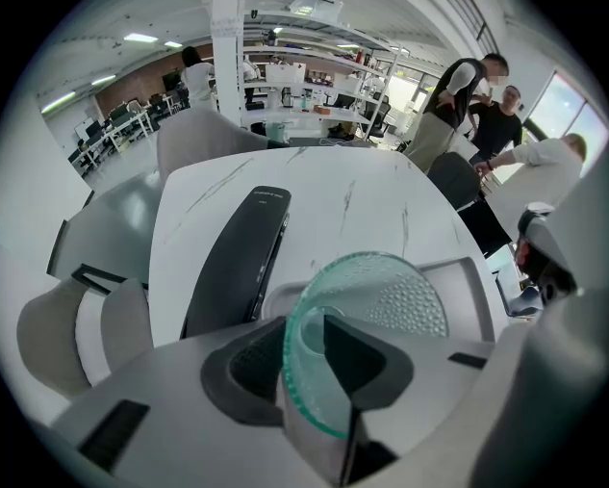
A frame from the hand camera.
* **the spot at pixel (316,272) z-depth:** 0.18 meters
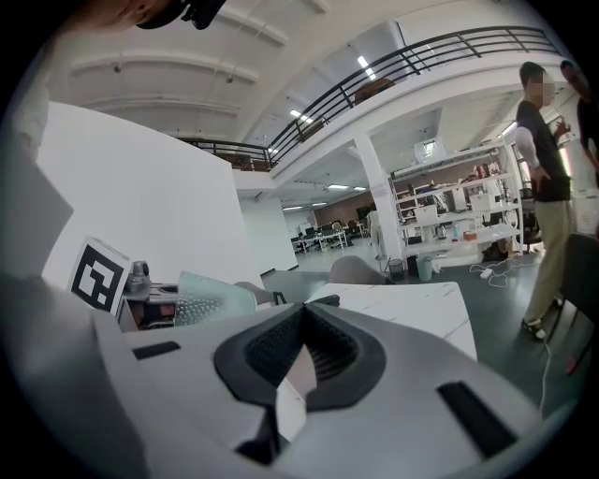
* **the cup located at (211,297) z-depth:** 0.15 meters
